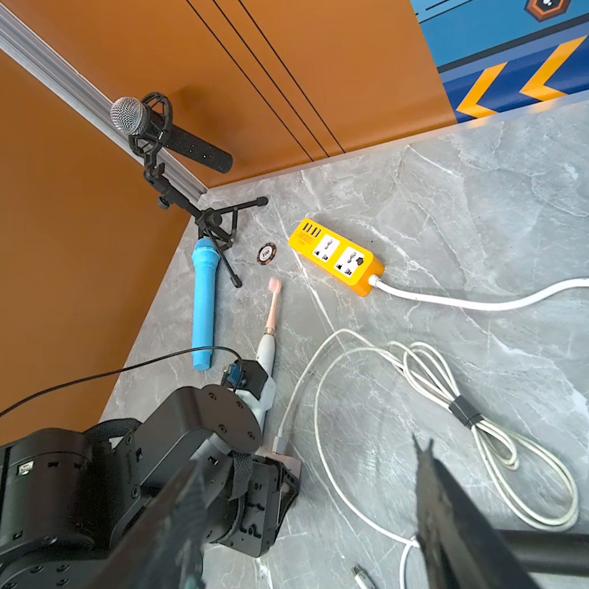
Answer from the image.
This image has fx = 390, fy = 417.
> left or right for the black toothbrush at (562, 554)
right
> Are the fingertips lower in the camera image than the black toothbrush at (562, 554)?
no
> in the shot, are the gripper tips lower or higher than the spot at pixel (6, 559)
higher
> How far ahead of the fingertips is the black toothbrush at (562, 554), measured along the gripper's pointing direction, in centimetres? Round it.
10 cm
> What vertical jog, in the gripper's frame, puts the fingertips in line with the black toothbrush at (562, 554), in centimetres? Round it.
22 cm down
